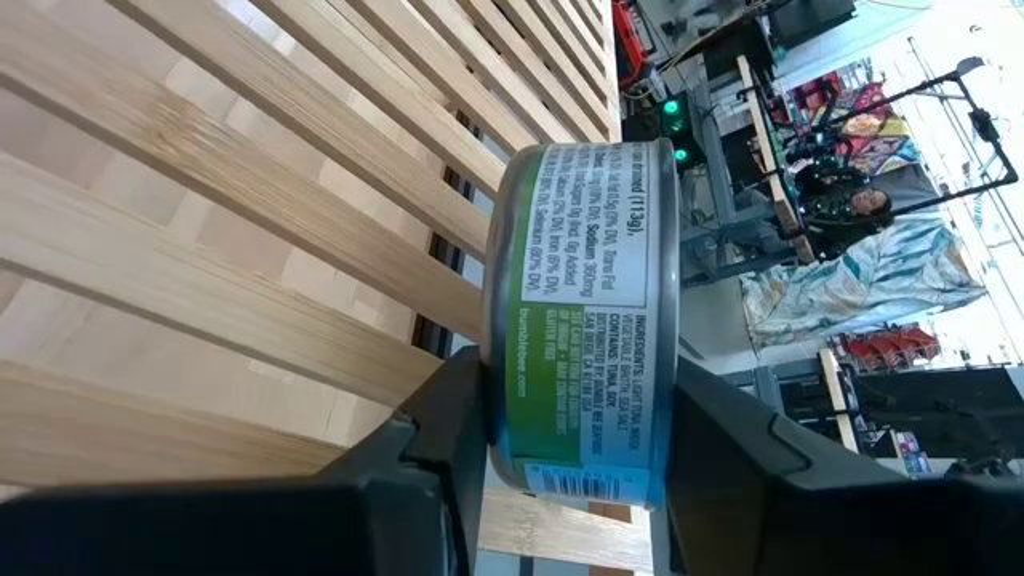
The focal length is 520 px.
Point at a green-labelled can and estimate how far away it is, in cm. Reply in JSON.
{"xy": [580, 312], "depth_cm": 9.0}
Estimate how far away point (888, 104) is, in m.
3.340
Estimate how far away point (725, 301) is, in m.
4.013
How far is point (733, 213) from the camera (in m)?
2.993
